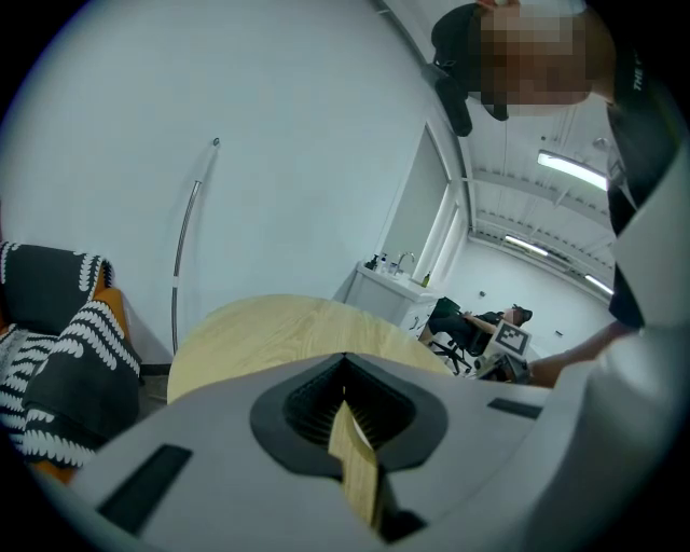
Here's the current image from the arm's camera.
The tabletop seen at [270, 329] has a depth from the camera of 31.5 centimetres.
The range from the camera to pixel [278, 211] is 66.5 centimetres.
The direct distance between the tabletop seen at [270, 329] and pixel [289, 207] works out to 57.4 centimetres.
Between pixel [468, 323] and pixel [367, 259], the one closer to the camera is pixel [367, 259].
